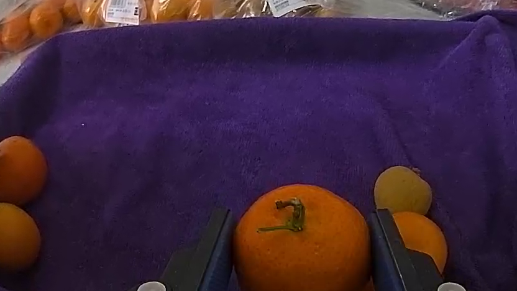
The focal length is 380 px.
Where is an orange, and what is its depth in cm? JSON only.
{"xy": [299, 244], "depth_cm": 9.6}
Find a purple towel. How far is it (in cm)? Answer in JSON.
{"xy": [155, 126], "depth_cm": 21.8}
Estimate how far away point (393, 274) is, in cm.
8.4
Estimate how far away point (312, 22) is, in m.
0.24
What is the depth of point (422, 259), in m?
0.09
